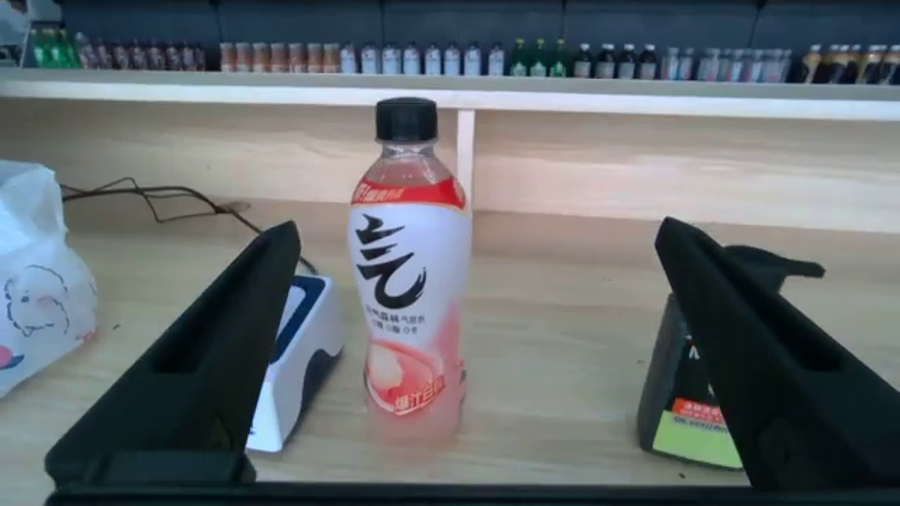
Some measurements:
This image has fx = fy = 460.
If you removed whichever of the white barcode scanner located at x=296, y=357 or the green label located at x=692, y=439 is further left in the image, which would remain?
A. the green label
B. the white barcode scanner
A. the green label
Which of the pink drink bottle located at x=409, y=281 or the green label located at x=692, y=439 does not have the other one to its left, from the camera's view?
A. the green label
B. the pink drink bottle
B. the pink drink bottle
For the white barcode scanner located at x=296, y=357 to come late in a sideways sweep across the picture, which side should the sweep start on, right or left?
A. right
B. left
A. right
